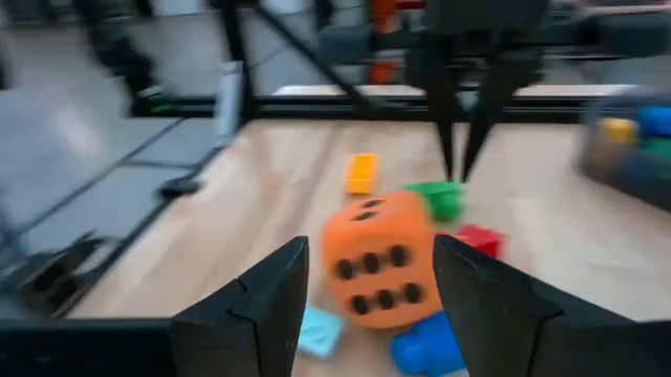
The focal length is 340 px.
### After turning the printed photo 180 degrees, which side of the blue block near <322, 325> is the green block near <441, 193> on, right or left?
left

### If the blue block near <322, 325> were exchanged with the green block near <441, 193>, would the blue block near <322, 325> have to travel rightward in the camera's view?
yes

